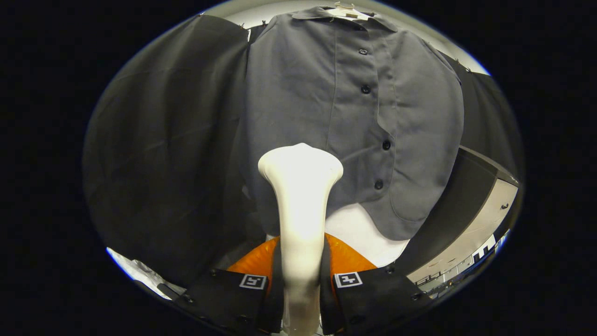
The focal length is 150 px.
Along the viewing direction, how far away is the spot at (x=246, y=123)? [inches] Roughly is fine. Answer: about 8 inches
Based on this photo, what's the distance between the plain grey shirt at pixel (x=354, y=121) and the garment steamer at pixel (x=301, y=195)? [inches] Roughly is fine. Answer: about 6 inches
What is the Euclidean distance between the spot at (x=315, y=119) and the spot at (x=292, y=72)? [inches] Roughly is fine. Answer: about 4 inches
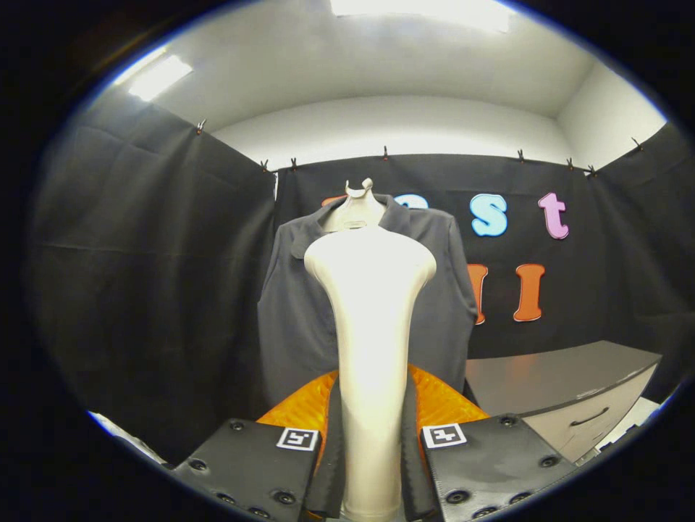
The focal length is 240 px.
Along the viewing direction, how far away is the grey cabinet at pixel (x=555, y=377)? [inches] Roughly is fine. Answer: about 12 inches
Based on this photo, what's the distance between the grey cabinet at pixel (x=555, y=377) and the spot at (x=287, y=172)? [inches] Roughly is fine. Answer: about 69 inches
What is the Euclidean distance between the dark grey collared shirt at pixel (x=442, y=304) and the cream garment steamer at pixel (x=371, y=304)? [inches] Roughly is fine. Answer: about 13 inches
